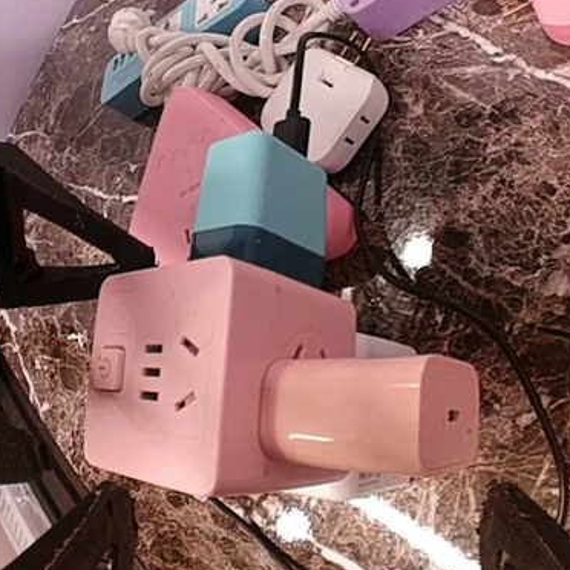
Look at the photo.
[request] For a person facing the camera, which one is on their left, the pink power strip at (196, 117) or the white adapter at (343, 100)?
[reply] The white adapter.
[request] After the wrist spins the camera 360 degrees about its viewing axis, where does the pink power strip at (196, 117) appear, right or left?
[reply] Left.
